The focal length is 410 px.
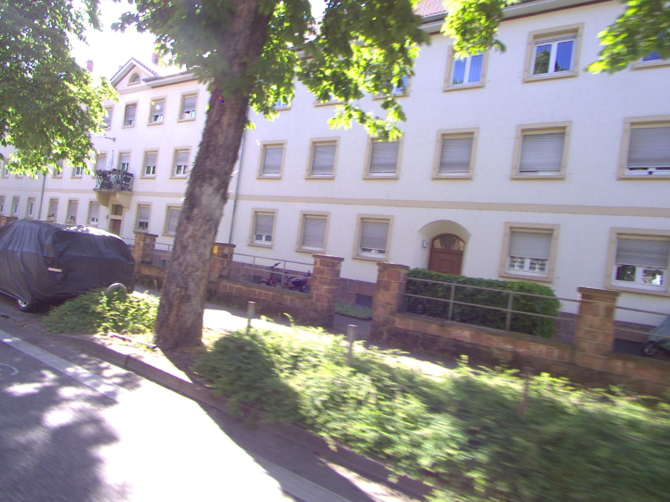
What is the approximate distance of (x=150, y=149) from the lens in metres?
23.2

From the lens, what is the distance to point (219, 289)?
11216 mm

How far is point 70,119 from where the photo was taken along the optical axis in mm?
10676

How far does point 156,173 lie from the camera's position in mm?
22781

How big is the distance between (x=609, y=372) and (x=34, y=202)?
36192mm

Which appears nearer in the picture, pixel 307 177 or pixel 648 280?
pixel 648 280

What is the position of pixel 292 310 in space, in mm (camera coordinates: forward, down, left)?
(9848, 1375, 1035)

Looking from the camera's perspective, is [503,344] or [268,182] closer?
[503,344]

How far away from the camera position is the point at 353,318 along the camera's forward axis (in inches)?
475

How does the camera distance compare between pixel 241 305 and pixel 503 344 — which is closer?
pixel 503 344

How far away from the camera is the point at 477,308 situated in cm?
845

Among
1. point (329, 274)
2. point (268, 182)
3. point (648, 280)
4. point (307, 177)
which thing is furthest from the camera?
point (268, 182)

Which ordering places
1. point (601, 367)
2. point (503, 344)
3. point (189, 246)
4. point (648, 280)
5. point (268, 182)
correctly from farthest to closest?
point (268, 182), point (648, 280), point (503, 344), point (601, 367), point (189, 246)

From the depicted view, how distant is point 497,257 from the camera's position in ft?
44.3

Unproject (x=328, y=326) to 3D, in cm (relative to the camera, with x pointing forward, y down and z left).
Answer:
(948, 169, 16)

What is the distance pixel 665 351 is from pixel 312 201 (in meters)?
12.1

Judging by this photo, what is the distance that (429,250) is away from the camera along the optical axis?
598 inches

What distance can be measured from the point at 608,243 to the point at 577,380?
6.75m

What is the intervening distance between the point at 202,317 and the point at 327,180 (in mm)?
11764

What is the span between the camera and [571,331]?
40.2 ft

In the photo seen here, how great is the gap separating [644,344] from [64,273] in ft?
44.1

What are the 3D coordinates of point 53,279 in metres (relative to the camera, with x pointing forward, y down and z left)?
(6.91, 0.47, 4.90)

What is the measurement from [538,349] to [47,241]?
892 cm
